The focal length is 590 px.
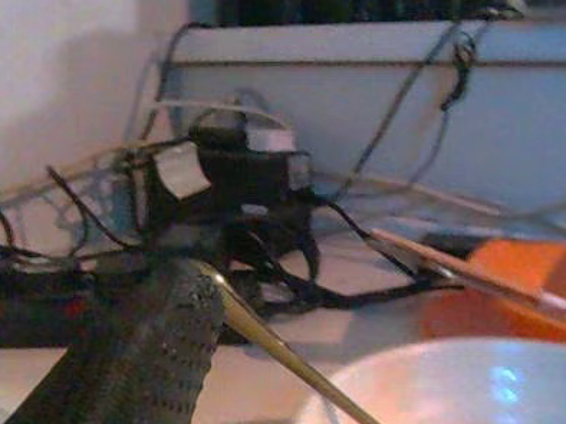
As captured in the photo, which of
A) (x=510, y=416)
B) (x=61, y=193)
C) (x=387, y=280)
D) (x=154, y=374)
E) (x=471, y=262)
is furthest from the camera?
(x=61, y=193)

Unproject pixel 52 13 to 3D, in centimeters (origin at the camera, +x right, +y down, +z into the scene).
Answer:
(-22.5, -19.4, 61.3)

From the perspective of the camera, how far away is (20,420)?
64mm

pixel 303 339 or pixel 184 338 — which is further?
pixel 303 339

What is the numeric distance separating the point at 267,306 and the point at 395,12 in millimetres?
370

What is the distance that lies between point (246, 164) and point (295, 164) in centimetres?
5.1

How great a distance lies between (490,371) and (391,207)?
1.247 ft

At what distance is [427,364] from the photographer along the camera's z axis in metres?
0.23

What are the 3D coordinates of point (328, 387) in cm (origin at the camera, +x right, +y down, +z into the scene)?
(1.6, 6.1, 19.8)

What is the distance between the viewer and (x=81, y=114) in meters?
0.65

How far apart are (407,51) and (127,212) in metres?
0.35

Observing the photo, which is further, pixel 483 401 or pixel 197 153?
pixel 197 153

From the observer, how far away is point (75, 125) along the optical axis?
0.64 metres

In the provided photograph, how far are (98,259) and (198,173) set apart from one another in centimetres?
16.0

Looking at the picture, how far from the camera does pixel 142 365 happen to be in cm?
7.2

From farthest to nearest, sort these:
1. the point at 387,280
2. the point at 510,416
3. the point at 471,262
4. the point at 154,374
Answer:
the point at 387,280 → the point at 471,262 → the point at 510,416 → the point at 154,374

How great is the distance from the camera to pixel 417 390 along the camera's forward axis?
22.0 centimetres

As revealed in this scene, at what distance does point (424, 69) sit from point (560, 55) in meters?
0.13

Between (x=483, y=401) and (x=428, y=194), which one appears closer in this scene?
(x=483, y=401)

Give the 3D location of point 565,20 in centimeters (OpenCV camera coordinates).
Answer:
(23.8, -16.2, 47.5)

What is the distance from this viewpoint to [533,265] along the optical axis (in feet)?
1.33

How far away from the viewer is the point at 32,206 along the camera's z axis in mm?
599

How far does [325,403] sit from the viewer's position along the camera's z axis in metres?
0.20
